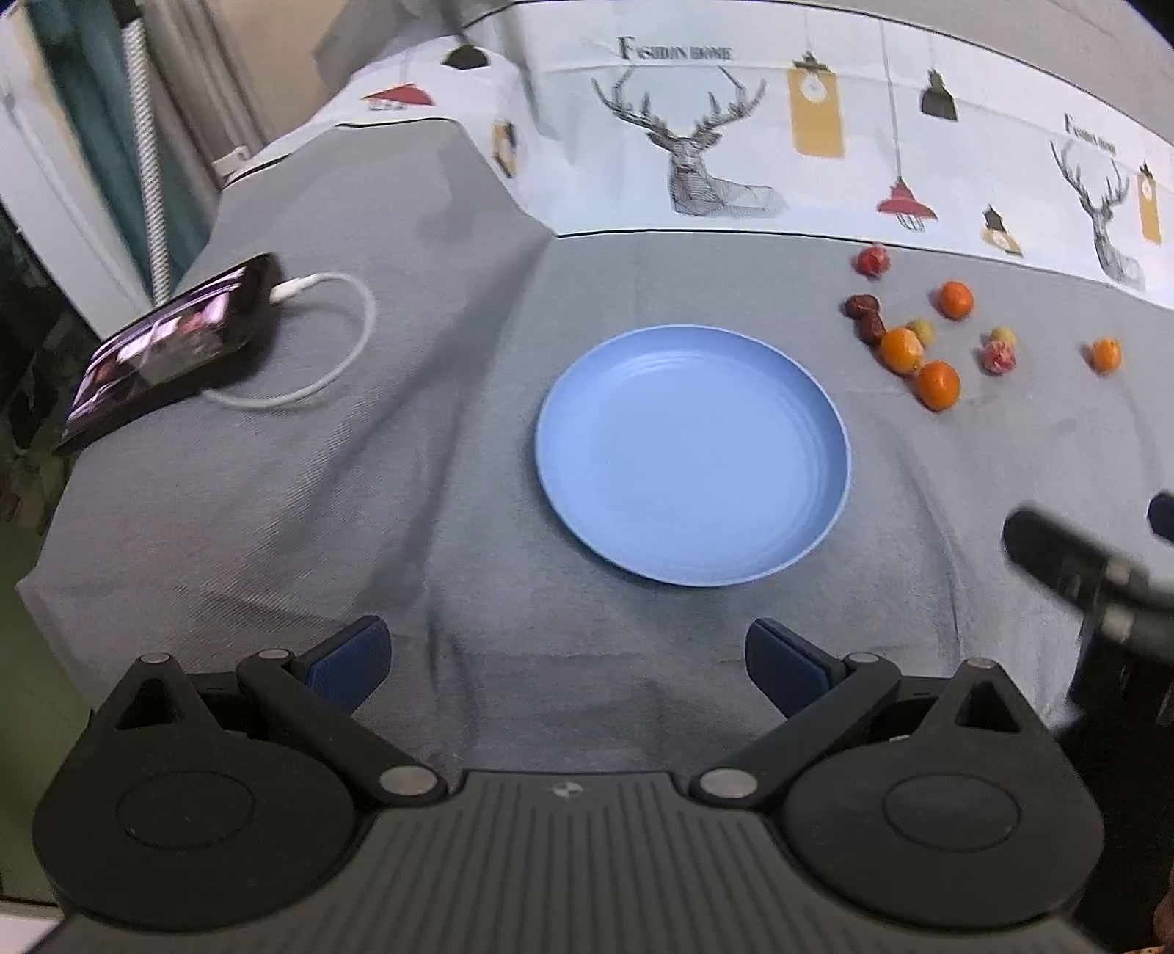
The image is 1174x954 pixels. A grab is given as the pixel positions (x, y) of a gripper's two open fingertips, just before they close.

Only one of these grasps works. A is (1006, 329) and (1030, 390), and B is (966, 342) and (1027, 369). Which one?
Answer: B

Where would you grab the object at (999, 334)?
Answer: [[974, 341], [1021, 368]]

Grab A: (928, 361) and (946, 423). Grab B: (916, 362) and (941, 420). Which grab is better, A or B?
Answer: A

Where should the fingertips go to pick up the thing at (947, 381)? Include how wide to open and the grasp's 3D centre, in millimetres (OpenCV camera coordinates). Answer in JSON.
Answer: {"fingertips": [[903, 396], [969, 386]], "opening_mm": 74, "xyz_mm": [283, -77, 351]}

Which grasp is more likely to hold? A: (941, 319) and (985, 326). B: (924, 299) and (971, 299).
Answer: B

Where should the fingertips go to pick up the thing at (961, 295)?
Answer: [[928, 290], [978, 320]]

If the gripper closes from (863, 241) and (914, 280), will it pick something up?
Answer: No

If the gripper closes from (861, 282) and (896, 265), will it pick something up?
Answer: Yes

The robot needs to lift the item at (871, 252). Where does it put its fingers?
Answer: [[847, 258], [896, 277]]

